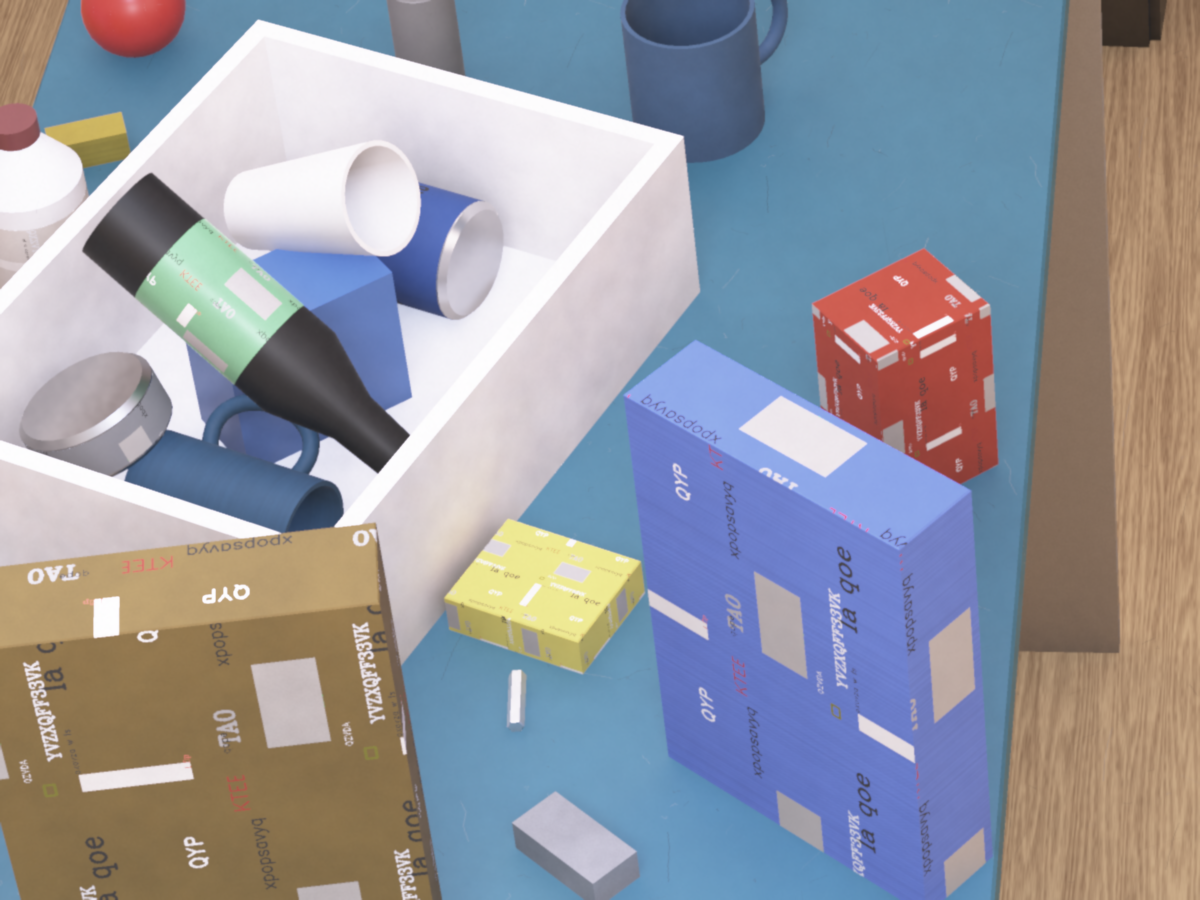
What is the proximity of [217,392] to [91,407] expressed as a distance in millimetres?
99

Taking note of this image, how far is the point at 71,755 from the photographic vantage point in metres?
2.284

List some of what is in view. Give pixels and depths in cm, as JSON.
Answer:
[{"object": "can", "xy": [98, 413], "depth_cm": 264.0}, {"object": "bottle", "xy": [239, 319], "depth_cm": 261.0}]

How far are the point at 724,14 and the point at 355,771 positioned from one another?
2.586 ft

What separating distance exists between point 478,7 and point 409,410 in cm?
40.1

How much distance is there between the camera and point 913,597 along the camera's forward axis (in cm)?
228.5

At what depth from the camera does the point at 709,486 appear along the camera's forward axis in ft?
7.706

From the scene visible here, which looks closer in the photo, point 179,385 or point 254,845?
point 254,845

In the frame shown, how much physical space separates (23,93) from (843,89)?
1549 mm

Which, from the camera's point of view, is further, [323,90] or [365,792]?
[323,90]

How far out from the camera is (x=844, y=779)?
2.414 meters

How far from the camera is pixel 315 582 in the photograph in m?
2.245

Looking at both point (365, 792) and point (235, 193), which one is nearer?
point (365, 792)

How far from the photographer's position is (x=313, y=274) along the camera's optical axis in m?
2.713

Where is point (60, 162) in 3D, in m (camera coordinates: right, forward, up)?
(-0.324, 2.797, 0.173)

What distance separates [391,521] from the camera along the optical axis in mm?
2551

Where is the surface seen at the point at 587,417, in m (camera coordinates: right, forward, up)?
(-0.007, 2.734, 0.019)

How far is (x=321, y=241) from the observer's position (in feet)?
8.843
